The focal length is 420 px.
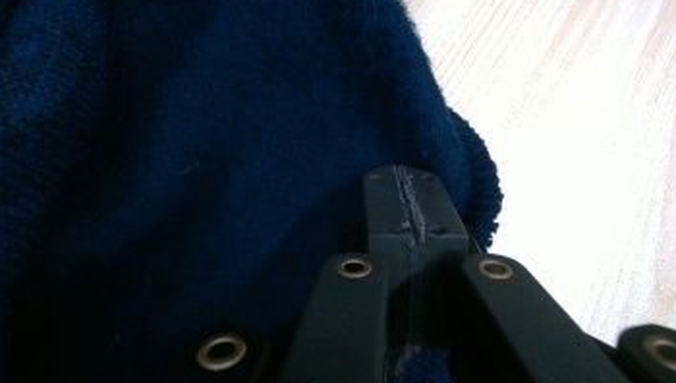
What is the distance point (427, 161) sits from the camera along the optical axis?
99 millimetres

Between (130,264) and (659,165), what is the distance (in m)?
0.15

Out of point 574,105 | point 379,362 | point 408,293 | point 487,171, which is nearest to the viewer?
point 379,362

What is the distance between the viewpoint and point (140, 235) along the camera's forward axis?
0.306 feet

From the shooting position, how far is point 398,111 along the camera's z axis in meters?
0.10

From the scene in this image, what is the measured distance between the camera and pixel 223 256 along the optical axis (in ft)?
0.31

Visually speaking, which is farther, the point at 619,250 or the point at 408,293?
the point at 619,250

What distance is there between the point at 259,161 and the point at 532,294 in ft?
0.21

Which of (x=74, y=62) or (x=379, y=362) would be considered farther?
(x=74, y=62)

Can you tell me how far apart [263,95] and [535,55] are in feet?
0.30

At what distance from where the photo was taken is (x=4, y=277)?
0.09m

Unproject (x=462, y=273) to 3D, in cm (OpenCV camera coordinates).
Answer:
(2.1, 1.4, 7.1)

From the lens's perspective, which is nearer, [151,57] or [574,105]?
[151,57]

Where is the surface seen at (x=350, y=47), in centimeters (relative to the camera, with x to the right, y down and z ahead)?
(0.3, -3.7, 10.8)

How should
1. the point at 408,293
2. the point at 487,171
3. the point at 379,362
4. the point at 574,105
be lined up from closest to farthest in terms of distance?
the point at 379,362
the point at 408,293
the point at 487,171
the point at 574,105

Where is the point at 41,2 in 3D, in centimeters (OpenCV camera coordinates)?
(-6.5, -4.2, 9.4)

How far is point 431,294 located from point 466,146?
42 mm

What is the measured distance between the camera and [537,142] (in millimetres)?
126

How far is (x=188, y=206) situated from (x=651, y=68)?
0.514 ft

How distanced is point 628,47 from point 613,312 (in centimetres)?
9.2

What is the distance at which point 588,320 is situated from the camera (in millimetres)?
113

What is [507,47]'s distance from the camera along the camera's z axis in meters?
0.13

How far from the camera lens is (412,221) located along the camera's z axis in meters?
0.08
